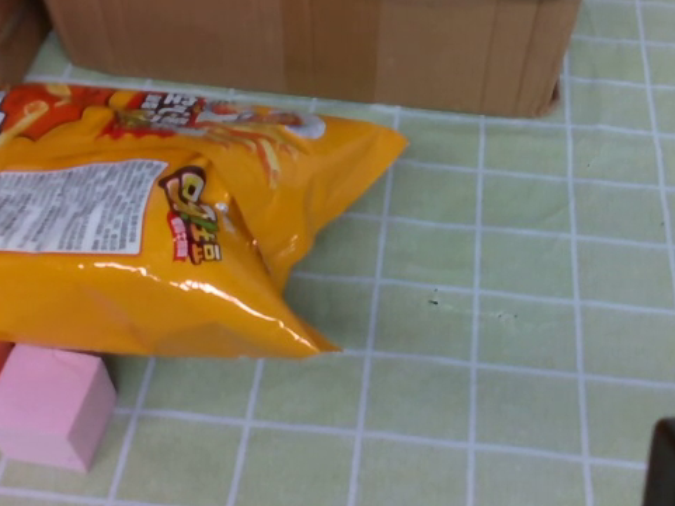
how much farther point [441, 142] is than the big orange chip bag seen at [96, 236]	5.9 inches
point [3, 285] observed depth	12.4 inches
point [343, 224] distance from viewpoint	16.7 inches
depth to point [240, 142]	13.3 inches
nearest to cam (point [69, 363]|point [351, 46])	Point [69, 363]
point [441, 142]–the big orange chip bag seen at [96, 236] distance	8.4 inches
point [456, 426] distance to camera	14.1 inches
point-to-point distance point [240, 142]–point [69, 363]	4.3 inches
